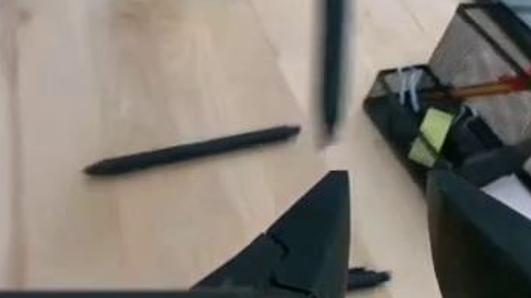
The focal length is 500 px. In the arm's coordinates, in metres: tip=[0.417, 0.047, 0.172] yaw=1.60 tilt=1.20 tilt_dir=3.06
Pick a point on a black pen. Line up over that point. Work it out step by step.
Black pen: pixel (112, 166)
Going straight down, the gripper lands: below the image
Gap right in the image ~ -0.102 m
Gap up in the image ~ 0.125 m
Image right, in the arm's axes = (cos(yaw), sin(yaw)) = (cos(1.60), sin(1.60)) = (-0.029, 1.000)
Image up, in the arm's axes = (-sin(yaw), cos(yaw)) = (-1.000, -0.029)
Move = gap right * image right + gap up * image up = -0.102 * (-0.029, 1.000) + 0.125 * (-1.000, -0.029) = (-0.122, -0.106) m
Goal = tip + move = (0.417, 0.047) + (-0.122, -0.106) = (0.295, -0.059) m
Length of the move = sqrt((-0.122)**2 + (-0.106)**2) = 0.162 m
Already lined up (within 0.02 m)? 0.162 >= 0.02, so no
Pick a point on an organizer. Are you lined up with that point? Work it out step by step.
Organizer: pixel (501, 143)
Going straight down, the gripper lands: below the image
Gap right in the image ~ 0.160 m
Gap up in the image ~ 0.191 m
Image right, in the arm's axes = (cos(yaw), sin(yaw)) = (cos(1.60), sin(1.60)) = (-0.029, 1.000)
Image up, in the arm's axes = (-sin(yaw), cos(yaw)) = (-1.000, -0.029)
Move = gap right * image right + gap up * image up = 0.160 * (-0.029, 1.000) + 0.191 * (-1.000, -0.029) = (-0.196, 0.154) m
Goal = tip + move = (0.417, 0.047) + (-0.196, 0.154) = (0.221, 0.201) m
Length of the move = sqrt((-0.196)**2 + 0.154**2) = 0.249 m
Lined up (within 0.02 m)? 0.249 >= 0.02, so no
